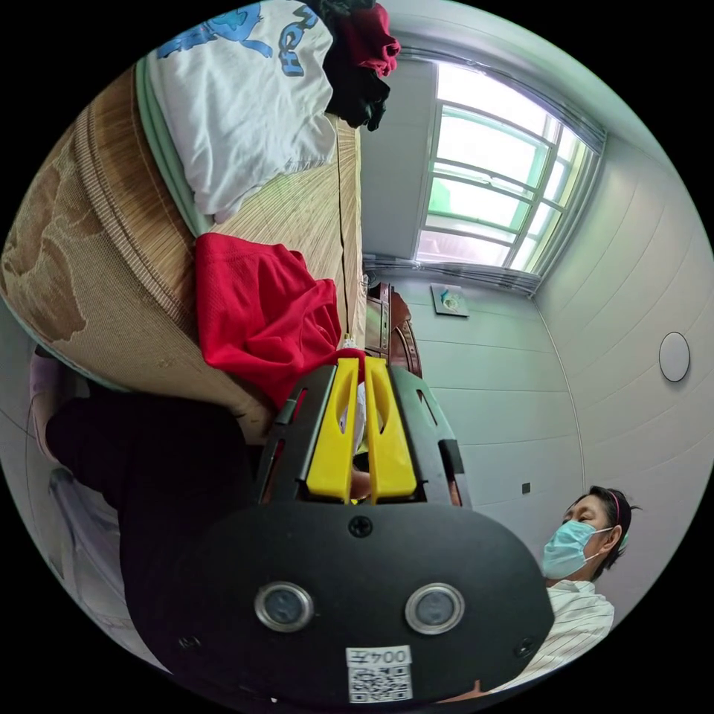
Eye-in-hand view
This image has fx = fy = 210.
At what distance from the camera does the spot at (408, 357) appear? 207.2 centimetres
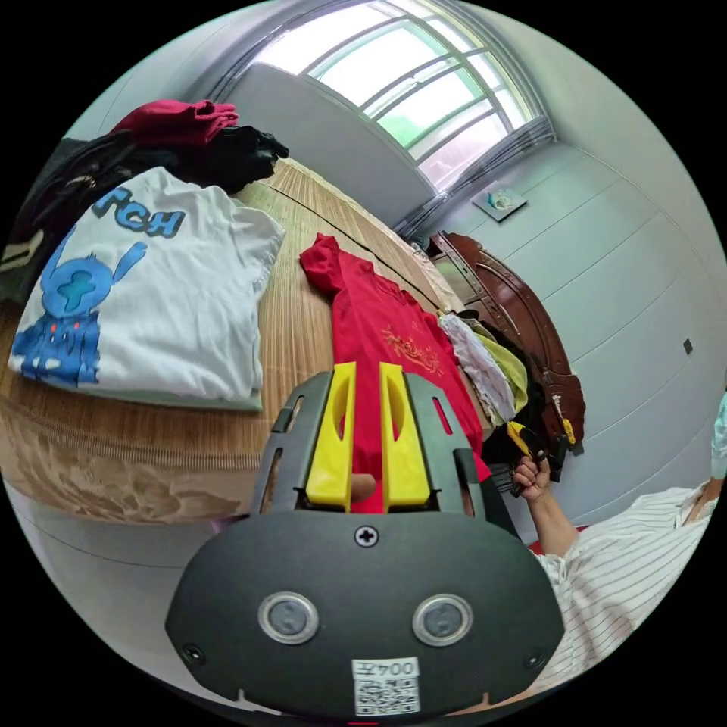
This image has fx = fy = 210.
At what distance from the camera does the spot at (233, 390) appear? 16.9 centimetres
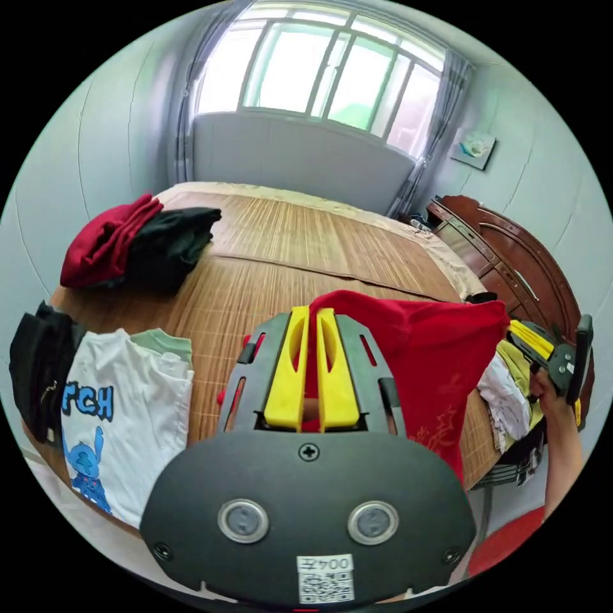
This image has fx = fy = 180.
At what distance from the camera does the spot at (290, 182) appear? 158.9 centimetres
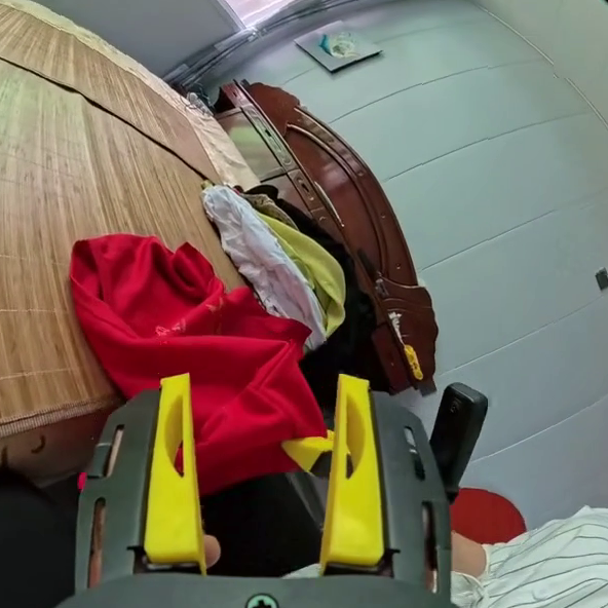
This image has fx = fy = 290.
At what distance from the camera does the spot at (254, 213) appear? 78.8 centimetres
